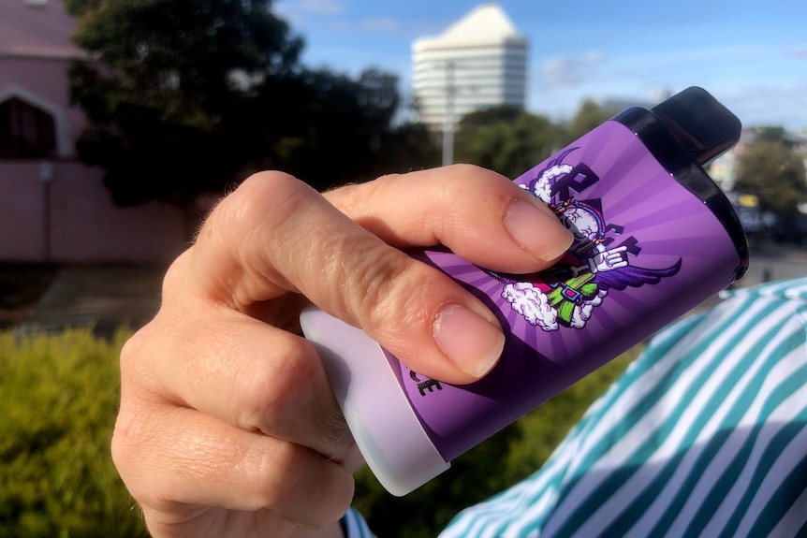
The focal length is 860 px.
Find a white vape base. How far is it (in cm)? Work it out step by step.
Position in the image: (373, 404)
Endpoints: (315, 307), (421, 485)
Size in pixels = √((421 − 315)² + (485 − 307)²) = 207 px
True size ≈ 3.8 cm
Depth = focal length × true size ÷ size in pixels = 860 × 3.8 ÷ 207 = 15.8 cm
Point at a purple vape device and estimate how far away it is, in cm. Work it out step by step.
Position in the image: (567, 300)
Endpoints: (361, 450), (740, 128)
Size in pixels = √((740 − 361)² + (450 − 128)²) = 497 px
True size ≈ 9.1 cm
Depth = focal length × true size ÷ size in pixels = 860 × 9.1 ÷ 497 = 15.7 cm
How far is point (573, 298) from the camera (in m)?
0.157
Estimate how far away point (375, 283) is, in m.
0.159
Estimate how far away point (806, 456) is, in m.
0.211
